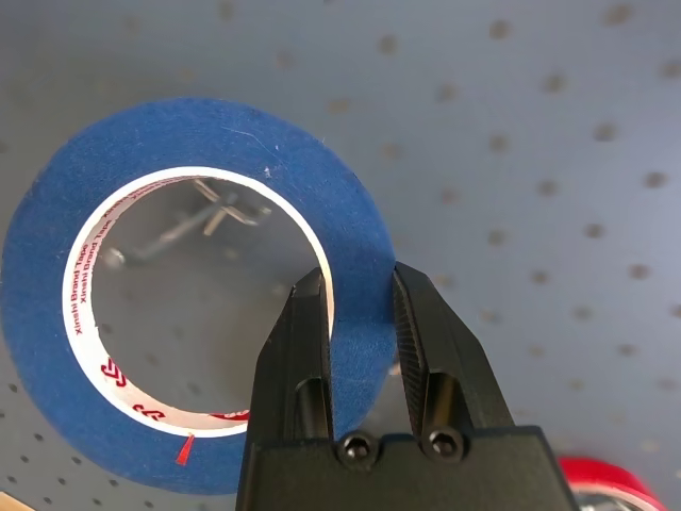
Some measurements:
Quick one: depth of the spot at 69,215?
It's 4.6 inches away.
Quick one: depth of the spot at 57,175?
It's 4.6 inches away.
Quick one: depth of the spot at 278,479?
It's 2.4 inches away.
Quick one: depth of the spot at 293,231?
It's 8.2 inches away.
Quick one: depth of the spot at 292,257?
It's 8.4 inches away.
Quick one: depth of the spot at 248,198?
It's 7.9 inches away.
